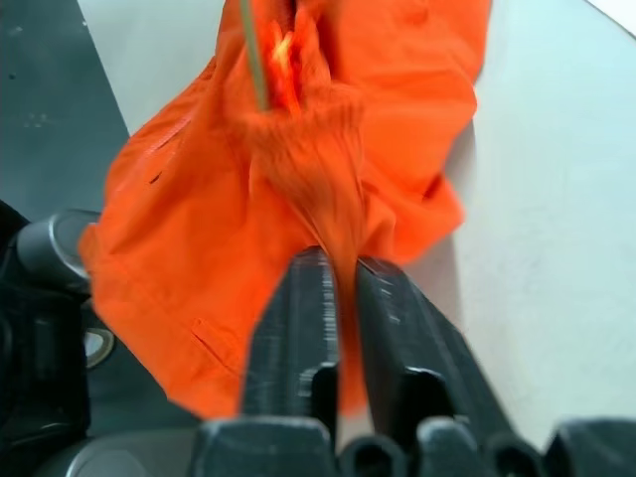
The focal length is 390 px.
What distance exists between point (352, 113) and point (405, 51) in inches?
5.12

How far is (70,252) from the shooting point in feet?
1.32

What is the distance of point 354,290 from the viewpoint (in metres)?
0.08

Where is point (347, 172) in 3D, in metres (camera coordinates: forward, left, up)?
(0.088, -0.008, 0.015)

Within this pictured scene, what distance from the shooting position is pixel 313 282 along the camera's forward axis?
0.07 metres

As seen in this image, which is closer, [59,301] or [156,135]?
[156,135]

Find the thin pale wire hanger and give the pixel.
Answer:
(254, 56)

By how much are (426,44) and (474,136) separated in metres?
0.10

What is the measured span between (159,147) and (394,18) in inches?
5.70

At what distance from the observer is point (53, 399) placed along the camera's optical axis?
396 mm

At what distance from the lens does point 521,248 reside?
24.0cm

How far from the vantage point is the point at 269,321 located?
0.216ft

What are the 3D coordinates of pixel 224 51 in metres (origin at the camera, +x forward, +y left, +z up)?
(0.163, 0.037, 0.078)

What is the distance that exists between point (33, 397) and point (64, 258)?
0.454 ft

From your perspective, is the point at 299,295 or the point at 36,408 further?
the point at 36,408

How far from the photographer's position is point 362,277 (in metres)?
0.08

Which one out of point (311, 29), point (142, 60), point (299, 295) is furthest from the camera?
point (142, 60)

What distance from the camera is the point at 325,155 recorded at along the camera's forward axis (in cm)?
8.8
